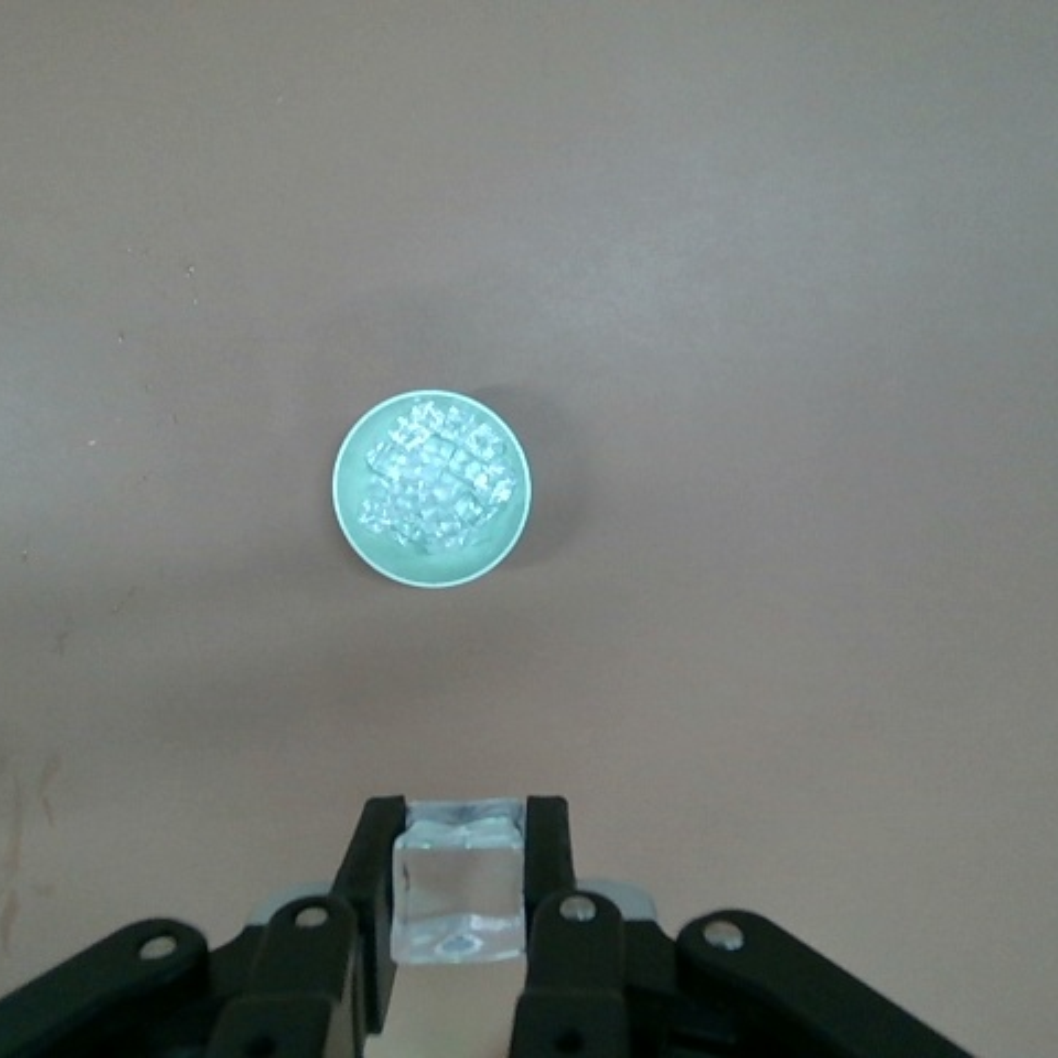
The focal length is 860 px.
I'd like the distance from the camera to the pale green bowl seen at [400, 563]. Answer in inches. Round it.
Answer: Roughly 23 in from the viewpoint.
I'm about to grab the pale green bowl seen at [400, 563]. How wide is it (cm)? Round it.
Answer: 13 cm
